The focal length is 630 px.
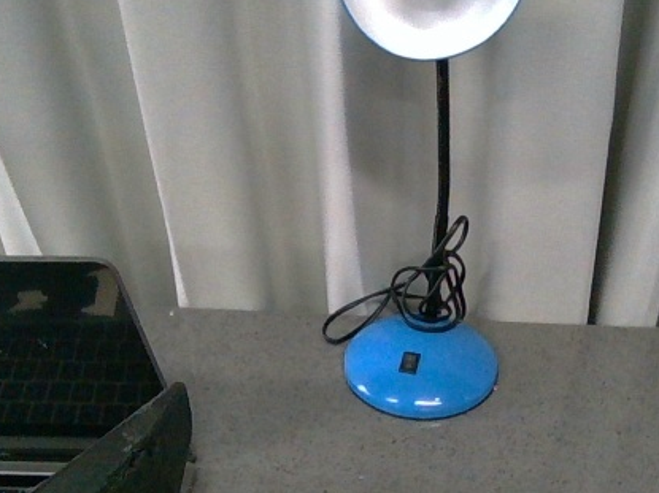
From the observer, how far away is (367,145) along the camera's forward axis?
1.828ft

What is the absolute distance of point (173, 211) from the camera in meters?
0.615

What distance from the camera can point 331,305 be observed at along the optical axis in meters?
0.652

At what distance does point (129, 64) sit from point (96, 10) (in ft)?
0.231

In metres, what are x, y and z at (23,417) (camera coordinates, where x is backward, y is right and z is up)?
(-0.459, -0.214, -0.121)

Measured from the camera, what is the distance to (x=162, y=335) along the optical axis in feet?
2.065

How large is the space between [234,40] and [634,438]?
46.6cm

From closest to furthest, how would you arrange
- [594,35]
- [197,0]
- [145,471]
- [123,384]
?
1. [145,471]
2. [123,384]
3. [594,35]
4. [197,0]

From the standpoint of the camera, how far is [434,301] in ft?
1.875

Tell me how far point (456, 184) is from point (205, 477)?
323 mm

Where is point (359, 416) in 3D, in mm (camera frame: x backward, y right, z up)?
(-517, 25, -140)

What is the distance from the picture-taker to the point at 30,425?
18.38 inches

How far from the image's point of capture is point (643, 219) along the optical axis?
549 mm

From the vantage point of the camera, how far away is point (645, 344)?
22.82 inches

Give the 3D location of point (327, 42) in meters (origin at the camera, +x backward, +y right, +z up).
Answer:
(-0.509, 0.000, 0.163)

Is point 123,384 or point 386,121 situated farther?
point 386,121

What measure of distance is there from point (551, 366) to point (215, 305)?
1.127 feet

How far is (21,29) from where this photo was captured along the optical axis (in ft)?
1.833

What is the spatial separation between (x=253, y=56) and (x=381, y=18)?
20.0 cm

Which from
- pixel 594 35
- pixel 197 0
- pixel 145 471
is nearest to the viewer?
pixel 145 471

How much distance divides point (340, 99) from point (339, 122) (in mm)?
21

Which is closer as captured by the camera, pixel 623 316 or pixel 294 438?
pixel 294 438

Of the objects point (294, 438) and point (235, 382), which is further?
point (235, 382)
